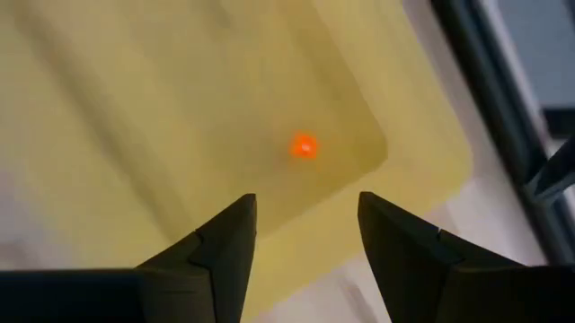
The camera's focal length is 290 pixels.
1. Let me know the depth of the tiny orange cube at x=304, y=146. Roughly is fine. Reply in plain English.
The tiny orange cube at x=304, y=146 sits about 213 mm away.
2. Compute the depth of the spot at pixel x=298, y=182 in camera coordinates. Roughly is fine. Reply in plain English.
About 217 mm from the camera.
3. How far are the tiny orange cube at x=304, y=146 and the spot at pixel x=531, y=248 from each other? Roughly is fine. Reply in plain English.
Around 206 mm, point to point.
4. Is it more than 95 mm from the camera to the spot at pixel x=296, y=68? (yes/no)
Yes
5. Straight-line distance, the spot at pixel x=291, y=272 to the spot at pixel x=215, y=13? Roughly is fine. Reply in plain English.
roughly 193 mm
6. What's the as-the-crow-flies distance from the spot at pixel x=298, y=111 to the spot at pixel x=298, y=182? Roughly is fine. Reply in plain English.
roughly 52 mm
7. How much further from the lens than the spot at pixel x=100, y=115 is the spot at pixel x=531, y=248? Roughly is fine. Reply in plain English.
Just about 38 mm.
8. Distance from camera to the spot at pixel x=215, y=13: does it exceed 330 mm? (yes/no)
No
